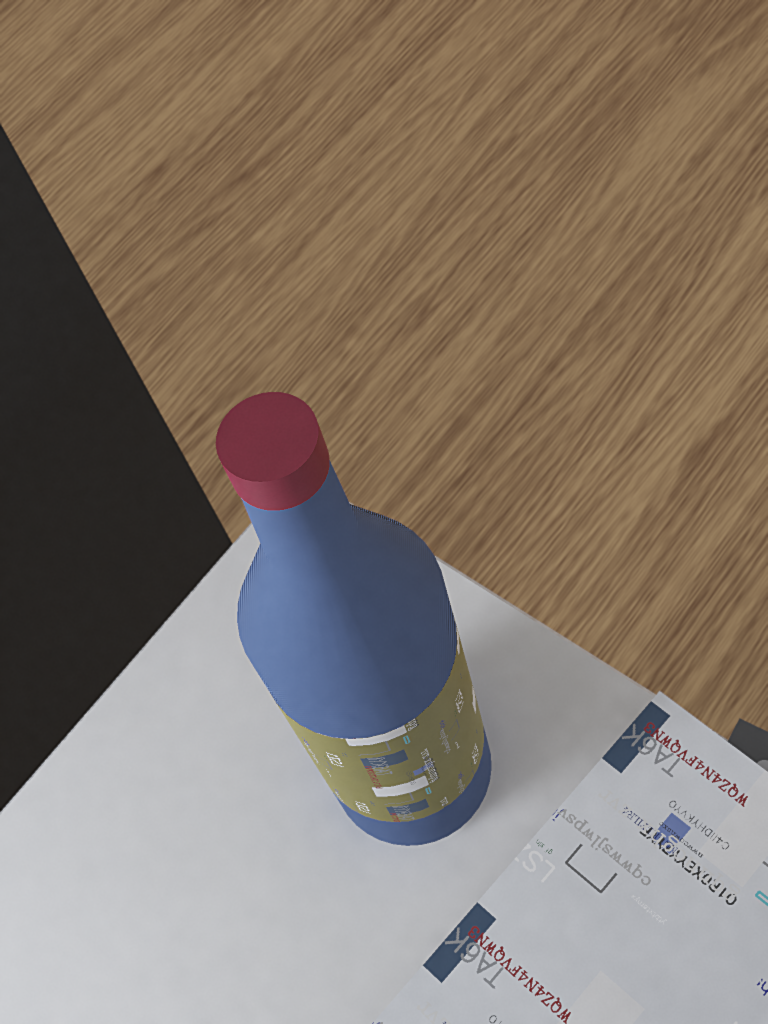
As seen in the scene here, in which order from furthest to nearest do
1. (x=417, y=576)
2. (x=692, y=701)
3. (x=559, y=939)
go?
1. (x=692, y=701)
2. (x=559, y=939)
3. (x=417, y=576)

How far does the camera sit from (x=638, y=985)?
22.65 inches

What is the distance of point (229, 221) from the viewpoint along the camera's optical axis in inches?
77.01

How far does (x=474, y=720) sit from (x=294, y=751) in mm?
124

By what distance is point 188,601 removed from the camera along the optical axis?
71.2 centimetres

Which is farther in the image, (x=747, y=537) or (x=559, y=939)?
(x=747, y=537)

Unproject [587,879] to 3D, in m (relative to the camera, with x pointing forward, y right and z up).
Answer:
(0.599, 0.089, -0.161)

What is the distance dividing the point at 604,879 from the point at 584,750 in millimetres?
65

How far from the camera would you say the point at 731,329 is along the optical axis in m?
1.74

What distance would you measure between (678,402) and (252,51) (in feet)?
2.98

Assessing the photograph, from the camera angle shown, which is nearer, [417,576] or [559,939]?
[417,576]

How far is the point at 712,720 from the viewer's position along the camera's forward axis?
4.927ft

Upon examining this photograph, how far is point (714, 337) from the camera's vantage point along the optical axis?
68.37 inches

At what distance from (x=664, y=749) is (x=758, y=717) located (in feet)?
3.04

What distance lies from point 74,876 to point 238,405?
34.3 centimetres

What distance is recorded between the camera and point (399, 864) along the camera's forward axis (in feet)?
2.07

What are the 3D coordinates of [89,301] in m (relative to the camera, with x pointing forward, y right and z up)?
(0.768, -0.165, 0.118)

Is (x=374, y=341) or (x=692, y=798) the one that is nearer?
(x=692, y=798)

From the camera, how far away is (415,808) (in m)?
0.58

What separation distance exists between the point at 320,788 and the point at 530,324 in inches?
47.97

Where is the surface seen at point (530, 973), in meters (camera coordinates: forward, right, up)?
(0.584, 0.062, -0.197)

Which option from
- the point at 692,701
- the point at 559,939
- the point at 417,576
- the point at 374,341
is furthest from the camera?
the point at 374,341

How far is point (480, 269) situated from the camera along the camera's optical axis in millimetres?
1846
